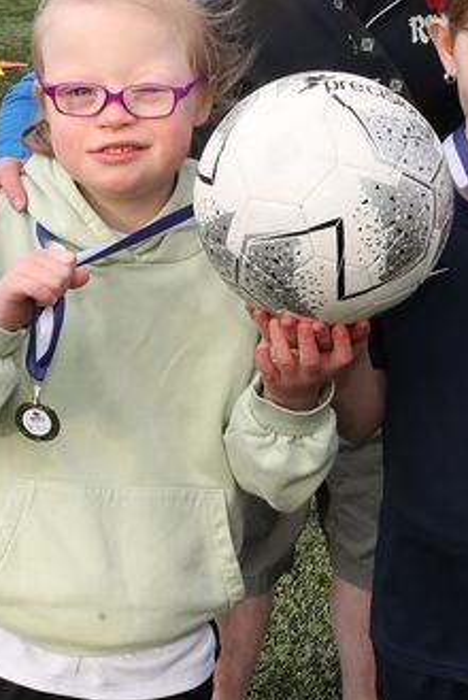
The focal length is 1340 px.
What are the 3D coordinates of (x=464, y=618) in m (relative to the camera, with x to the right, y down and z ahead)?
(0.33, 0.38, 1.94)

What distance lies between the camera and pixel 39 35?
1843 mm

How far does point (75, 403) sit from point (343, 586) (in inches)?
46.5

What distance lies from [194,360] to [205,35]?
452 millimetres

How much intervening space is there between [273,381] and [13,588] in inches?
17.7

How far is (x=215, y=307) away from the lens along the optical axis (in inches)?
73.1

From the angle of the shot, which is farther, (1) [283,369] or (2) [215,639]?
(2) [215,639]

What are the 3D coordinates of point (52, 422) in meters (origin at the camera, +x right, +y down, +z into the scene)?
(-0.24, 0.10, 1.79)

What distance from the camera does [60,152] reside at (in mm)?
1780

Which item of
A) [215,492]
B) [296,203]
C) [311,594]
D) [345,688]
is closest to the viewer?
[296,203]

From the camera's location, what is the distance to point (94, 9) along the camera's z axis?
176cm

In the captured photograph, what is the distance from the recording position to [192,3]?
185 centimetres

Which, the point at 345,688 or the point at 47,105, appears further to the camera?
the point at 345,688

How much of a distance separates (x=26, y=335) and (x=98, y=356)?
127mm

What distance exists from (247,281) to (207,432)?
0.99 ft

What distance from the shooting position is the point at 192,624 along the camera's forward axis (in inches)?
74.0

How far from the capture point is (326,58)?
7.35 feet

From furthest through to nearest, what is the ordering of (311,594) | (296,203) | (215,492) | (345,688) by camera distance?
1. (311,594)
2. (345,688)
3. (215,492)
4. (296,203)

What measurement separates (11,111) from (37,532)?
32.5 inches

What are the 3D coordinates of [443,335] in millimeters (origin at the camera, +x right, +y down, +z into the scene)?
(293, -21, 1871)

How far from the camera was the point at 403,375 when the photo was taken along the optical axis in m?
1.93

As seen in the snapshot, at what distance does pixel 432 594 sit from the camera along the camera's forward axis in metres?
1.96

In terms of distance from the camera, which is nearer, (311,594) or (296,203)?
(296,203)
